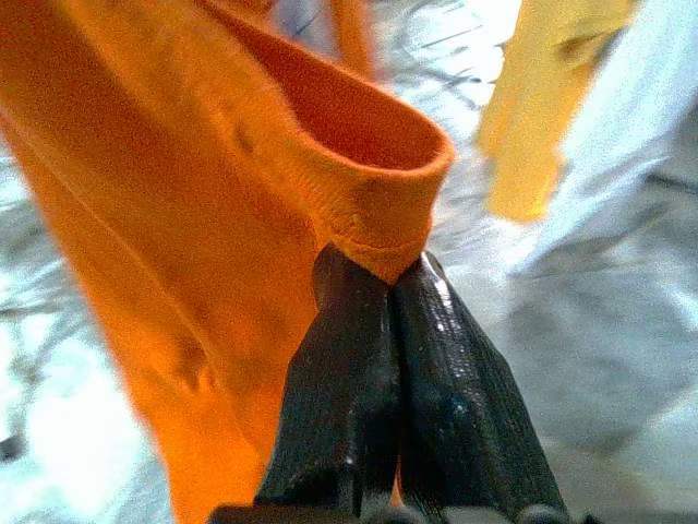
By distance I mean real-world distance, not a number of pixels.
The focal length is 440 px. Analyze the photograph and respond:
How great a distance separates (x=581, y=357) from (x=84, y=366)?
100.7 cm

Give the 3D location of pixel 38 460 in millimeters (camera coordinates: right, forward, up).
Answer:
(-564, 788, -362)

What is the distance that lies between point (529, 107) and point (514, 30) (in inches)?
6.11

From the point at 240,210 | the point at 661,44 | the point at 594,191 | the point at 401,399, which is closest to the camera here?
the point at 401,399

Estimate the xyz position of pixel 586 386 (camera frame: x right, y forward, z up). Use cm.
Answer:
(45.0, 84.6, -24.8)

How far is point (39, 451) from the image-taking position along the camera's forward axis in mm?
797

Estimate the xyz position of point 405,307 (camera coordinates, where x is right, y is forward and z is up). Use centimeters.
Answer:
(0.8, 6.8, -0.8)

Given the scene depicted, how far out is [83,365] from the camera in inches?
35.28

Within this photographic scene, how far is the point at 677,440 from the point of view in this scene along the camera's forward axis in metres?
0.807

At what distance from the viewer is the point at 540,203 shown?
0.944 meters

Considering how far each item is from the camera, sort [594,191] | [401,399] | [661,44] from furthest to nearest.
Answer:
[594,191], [661,44], [401,399]

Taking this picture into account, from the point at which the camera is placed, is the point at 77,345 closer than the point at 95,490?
No

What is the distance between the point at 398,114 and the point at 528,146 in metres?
0.914

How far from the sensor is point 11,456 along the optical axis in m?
0.793

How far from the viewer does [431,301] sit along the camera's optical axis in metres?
0.067

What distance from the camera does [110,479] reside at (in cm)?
76.2

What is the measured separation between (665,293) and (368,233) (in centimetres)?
114.0

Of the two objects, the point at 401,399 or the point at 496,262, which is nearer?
the point at 401,399

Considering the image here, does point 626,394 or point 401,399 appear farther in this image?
point 626,394

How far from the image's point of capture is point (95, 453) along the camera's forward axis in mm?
790

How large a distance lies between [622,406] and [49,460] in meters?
1.057

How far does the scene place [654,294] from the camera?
0.971 metres
